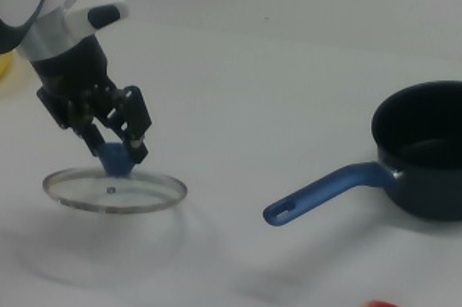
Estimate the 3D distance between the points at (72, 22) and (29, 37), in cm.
4.5
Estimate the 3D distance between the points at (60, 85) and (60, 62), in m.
0.030
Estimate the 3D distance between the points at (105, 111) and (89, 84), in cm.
4.7
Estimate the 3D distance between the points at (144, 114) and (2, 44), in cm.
21.6
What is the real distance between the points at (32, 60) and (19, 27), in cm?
13.5
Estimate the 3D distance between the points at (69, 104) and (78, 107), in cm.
1.5
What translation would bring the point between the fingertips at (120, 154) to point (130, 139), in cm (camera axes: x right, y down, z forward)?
1.8, -2.0, -4.7
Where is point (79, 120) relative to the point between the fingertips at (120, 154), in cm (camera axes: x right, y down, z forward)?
-4.4, -4.1, -2.8
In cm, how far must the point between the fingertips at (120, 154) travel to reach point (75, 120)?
7.2
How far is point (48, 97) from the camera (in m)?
1.025
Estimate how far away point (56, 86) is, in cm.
94.8
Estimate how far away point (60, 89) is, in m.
0.948
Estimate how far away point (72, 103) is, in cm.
99.0
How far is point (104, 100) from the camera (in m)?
0.967
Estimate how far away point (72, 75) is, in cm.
93.8
